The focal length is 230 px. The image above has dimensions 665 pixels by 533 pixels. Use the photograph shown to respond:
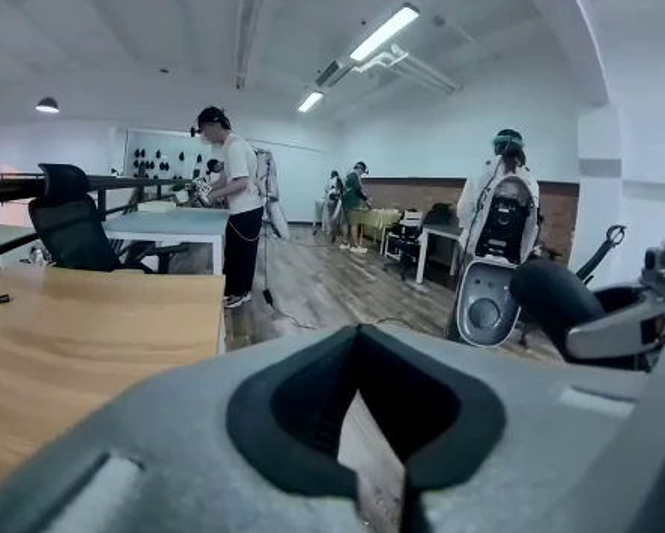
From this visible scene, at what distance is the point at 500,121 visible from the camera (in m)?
2.059

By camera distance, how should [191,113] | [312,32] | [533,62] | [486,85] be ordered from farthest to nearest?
[191,113] → [312,32] → [486,85] → [533,62]

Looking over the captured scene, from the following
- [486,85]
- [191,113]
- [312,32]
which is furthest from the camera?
[191,113]

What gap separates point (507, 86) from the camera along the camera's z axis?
1805mm

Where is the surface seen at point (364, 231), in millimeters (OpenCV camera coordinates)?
(678, -737, 4718)

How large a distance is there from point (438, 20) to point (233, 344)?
351.5 centimetres

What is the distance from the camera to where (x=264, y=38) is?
8.252ft

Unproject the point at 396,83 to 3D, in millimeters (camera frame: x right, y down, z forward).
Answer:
(1132, -3327, 3198)

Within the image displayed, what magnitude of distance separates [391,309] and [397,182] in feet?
9.124

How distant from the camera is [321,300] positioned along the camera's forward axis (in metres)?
2.316

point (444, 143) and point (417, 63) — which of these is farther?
point (444, 143)

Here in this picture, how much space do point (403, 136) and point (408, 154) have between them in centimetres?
40.2

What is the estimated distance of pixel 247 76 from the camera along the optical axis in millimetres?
3718

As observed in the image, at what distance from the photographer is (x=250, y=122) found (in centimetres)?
481.7

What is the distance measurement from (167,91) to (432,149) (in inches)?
242.65

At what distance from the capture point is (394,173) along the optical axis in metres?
4.018

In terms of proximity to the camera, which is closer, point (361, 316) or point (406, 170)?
point (361, 316)

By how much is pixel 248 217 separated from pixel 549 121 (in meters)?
3.329

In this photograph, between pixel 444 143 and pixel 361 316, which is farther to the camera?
pixel 444 143

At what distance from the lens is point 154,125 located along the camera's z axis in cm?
406.4

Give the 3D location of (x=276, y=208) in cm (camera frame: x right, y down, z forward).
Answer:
(-50.1, -49.3, 192.9)

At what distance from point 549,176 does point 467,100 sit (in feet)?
5.561

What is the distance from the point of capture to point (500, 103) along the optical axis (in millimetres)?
1975
